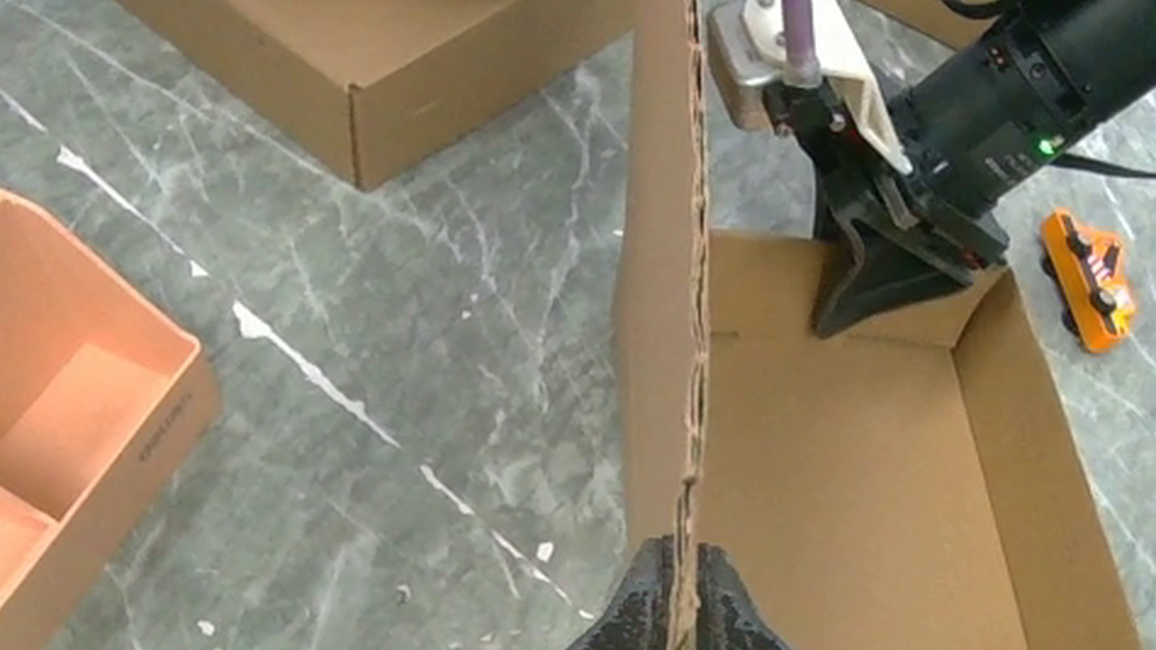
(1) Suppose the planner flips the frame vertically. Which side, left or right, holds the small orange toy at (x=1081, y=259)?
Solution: Right.
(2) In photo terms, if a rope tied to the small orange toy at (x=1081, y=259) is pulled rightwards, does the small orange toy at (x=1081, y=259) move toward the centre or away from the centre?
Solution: Away from the centre.
